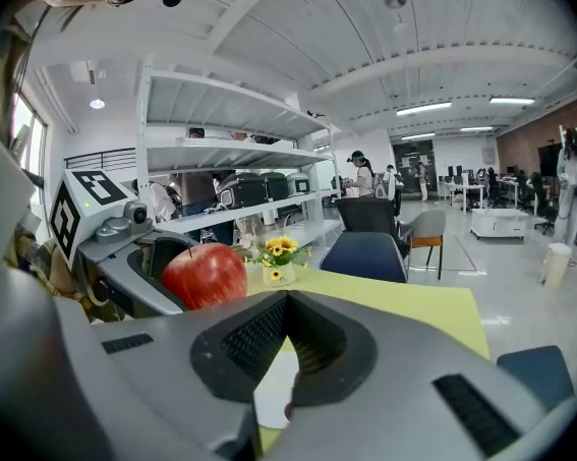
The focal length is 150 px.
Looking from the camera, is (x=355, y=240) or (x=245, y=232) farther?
(x=245, y=232)

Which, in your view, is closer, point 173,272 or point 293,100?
point 173,272

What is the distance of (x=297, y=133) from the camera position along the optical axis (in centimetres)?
192.1

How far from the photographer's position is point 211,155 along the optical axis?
922mm

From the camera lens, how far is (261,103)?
101.9 centimetres

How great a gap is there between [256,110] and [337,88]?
6.273ft

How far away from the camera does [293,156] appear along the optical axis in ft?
4.554

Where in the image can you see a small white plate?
[278,387]

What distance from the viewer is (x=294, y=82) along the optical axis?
6.307ft

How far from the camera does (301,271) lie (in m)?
0.644

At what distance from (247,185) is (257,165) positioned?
73.5cm

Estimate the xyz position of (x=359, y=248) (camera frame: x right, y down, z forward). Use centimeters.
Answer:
(37.8, 10.1, 77.8)

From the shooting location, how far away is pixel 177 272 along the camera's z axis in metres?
0.111

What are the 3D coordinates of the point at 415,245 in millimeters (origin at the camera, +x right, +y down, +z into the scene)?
(1314, 181, 1337)

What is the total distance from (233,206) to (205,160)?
1.533 feet

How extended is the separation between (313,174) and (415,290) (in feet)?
7.083

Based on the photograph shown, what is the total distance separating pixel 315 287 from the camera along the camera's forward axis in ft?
1.717

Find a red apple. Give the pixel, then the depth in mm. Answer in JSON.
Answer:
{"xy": [204, 275], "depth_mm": 112}
